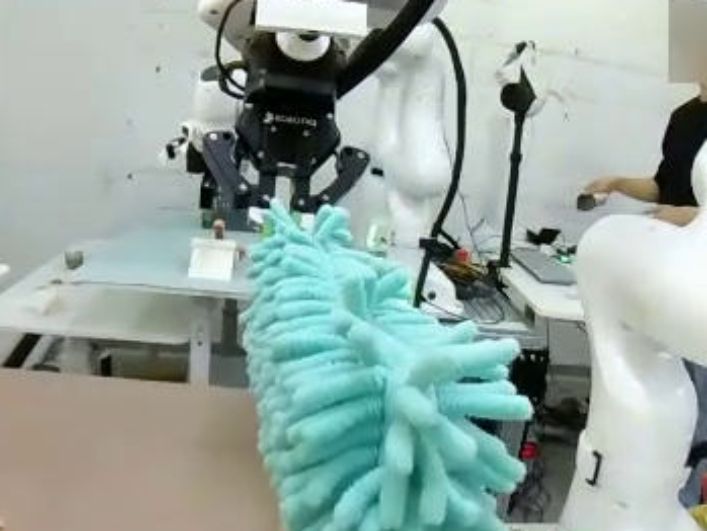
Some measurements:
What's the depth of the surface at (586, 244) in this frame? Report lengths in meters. 0.72
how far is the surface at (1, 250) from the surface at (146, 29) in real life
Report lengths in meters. 1.22
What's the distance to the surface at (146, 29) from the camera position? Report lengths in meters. 3.14
